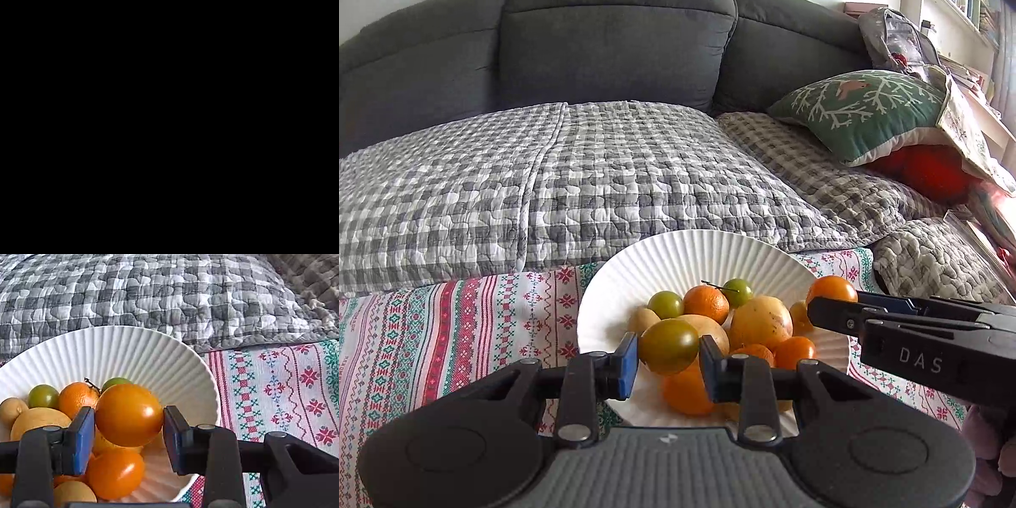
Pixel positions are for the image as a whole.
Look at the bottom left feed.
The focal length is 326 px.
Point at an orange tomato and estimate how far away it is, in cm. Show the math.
Location: (129, 414)
Edge pixels: (129, 383), (129, 447)
Span in pixels = 447 - 383 = 64 px
Actual span ≈ 2.9 cm
Distance from the camera = focal length · actual span / span in pixels = 326 · 2.9 / 64 = 14.8 cm
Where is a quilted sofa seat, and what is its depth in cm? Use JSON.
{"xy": [114, 278], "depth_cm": 36.1}
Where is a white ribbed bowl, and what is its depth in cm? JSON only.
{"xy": [165, 360], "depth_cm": 27.1}
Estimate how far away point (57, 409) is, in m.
0.261
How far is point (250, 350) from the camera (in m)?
0.276
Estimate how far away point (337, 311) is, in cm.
26.1
